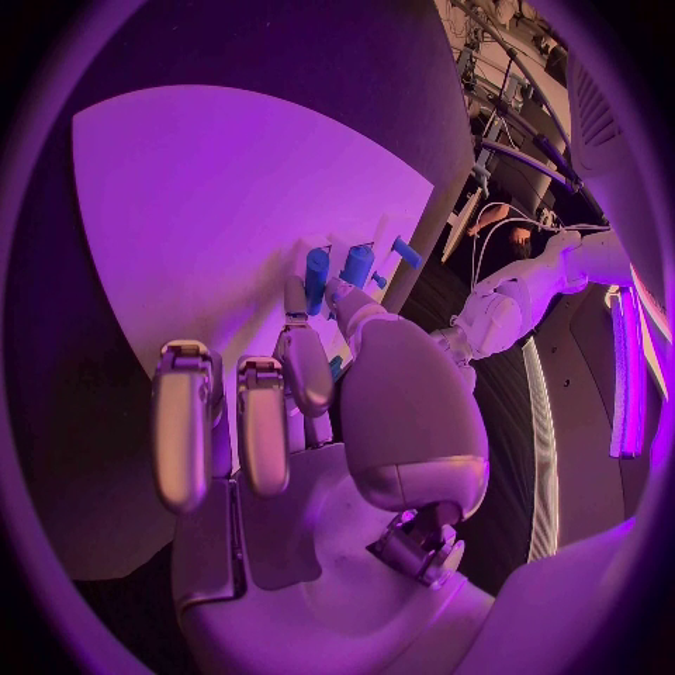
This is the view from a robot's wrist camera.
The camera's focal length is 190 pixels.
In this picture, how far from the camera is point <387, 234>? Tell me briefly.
Roughly 22.0 cm from the viewpoint.
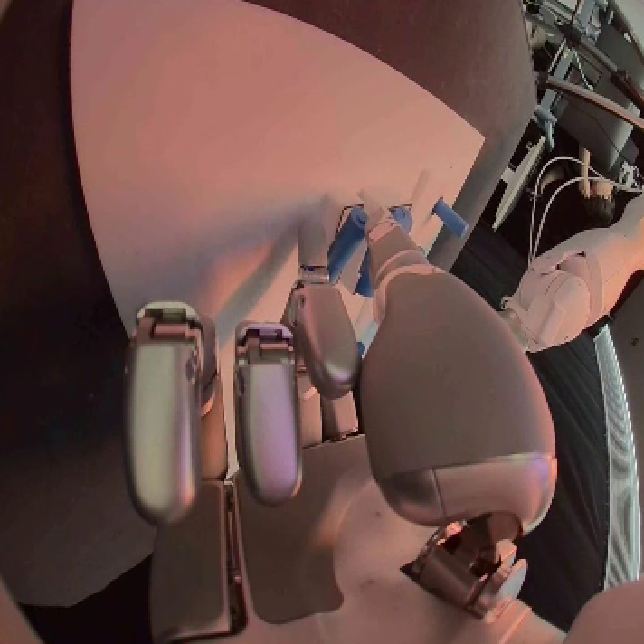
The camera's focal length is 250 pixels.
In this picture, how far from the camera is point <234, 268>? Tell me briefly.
Roughly 11.8 cm from the viewpoint.
